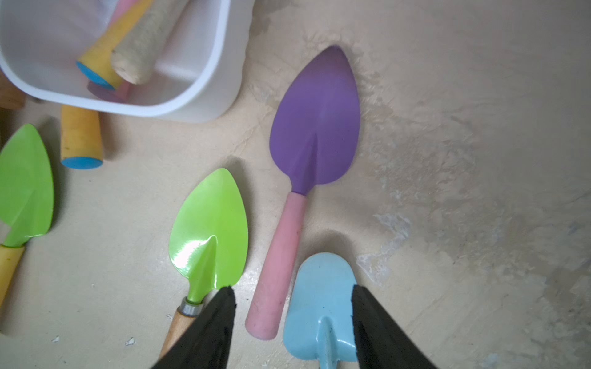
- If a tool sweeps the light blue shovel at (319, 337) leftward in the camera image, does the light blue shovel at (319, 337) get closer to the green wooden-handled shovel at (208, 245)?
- Yes
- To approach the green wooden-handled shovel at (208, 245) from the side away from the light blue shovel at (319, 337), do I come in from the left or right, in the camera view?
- Left
